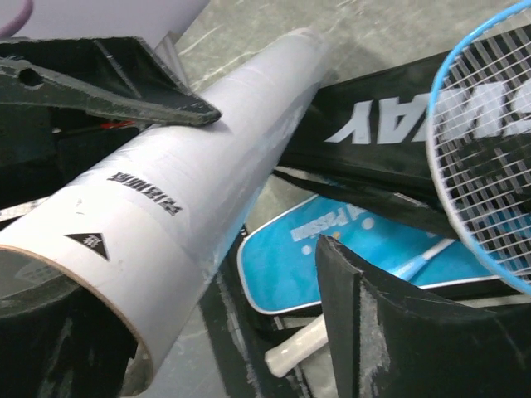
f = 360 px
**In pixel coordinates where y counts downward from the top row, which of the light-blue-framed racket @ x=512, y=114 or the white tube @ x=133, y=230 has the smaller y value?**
the light-blue-framed racket

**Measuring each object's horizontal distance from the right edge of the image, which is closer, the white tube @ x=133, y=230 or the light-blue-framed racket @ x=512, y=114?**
the light-blue-framed racket

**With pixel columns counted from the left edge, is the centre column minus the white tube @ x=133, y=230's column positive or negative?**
positive

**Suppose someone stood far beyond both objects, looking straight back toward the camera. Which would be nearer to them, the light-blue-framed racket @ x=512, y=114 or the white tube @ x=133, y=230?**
the light-blue-framed racket

